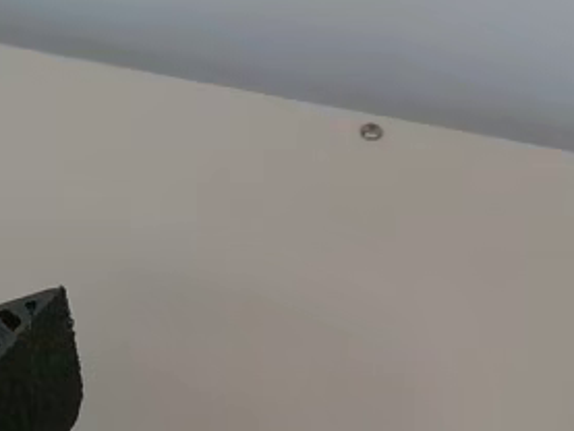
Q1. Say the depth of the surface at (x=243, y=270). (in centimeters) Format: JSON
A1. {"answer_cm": 42.7}

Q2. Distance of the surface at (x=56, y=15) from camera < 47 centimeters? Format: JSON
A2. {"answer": false}

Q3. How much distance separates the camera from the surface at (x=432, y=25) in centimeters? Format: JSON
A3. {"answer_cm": 52.1}

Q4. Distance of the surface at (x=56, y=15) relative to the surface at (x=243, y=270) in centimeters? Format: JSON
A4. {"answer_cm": 26.2}

